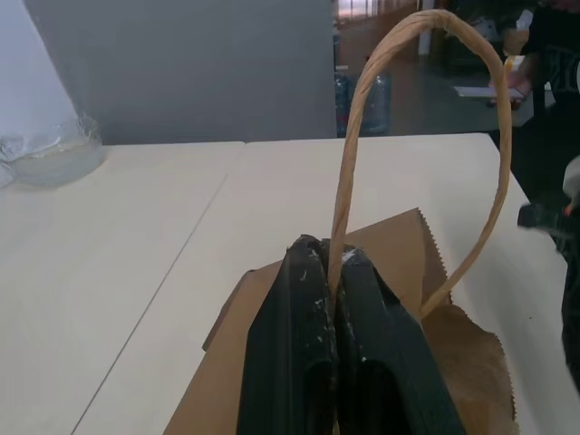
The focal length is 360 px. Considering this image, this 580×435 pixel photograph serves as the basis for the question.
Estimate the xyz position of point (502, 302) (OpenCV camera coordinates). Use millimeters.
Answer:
(177, 69, 293)

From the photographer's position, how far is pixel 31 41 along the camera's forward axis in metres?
0.639

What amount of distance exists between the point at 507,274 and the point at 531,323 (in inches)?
2.01

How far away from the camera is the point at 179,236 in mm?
429

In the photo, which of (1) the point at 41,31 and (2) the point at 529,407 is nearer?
(2) the point at 529,407

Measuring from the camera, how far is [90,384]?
0.930ft

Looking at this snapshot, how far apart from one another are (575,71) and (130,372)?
1.095 m

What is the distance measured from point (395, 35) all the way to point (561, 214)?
0.552 feet

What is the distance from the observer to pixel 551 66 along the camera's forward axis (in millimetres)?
883

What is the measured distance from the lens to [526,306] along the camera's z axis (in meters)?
0.286

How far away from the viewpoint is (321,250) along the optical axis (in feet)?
0.262

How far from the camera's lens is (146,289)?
0.363 meters

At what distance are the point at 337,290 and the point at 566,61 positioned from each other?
1.097 metres

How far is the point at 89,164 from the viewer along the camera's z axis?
59.8cm

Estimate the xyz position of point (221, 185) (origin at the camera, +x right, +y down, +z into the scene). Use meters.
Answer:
(-0.099, -0.049, 0.515)

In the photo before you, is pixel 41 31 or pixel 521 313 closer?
pixel 521 313

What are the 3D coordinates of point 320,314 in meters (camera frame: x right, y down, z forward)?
(0.005, 0.017, 0.063)

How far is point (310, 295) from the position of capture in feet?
0.218

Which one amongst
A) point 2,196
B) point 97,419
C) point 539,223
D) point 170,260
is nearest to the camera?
point 539,223

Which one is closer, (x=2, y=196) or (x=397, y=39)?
(x=397, y=39)

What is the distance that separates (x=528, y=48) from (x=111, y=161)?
1.054 meters

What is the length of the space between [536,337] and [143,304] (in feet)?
1.113

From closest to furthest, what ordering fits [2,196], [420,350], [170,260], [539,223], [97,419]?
[420,350], [539,223], [97,419], [170,260], [2,196]
